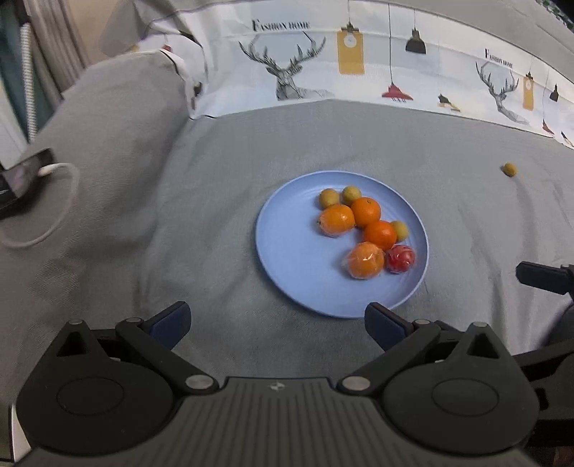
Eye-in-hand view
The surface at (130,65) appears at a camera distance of 31 centimetres.
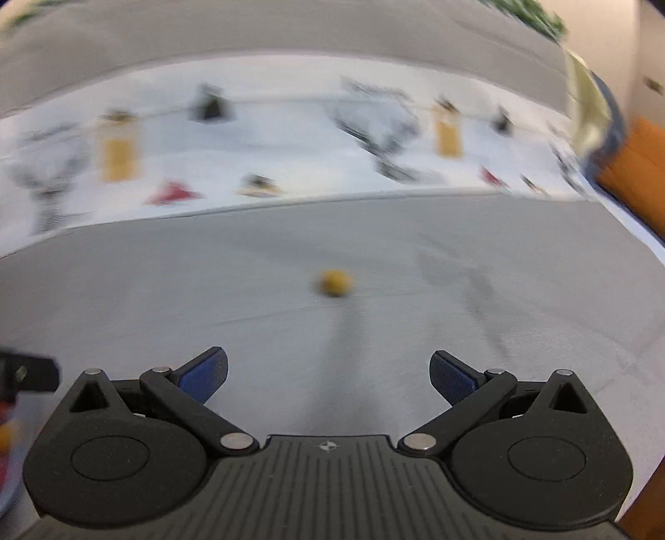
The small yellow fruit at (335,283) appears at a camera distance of 30 centimetres.
